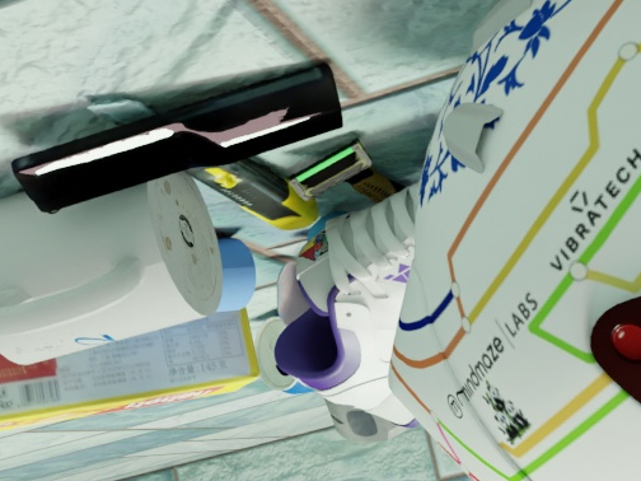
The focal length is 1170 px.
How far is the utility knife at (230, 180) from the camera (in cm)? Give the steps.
Opposite edges: (106, 95), (311, 226)
Real span across the line of sight ≈ 12.3 cm
Span in pixels = √((311 - 106)² + (226 - 95)²) = 243 px
Distance = focal length · real span / span in pixels = 1170 · 12.3 / 243 = 59.2 cm
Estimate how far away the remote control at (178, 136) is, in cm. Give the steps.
Opposite edges: (24, 193), (337, 93)
Real span across the line of sight ≈ 14.4 cm
Span in pixels = √((337 - 24)² + (193 - 93)²) = 329 px
Distance = focal length · real span / span in pixels = 1170 · 14.4 / 329 = 51.2 cm
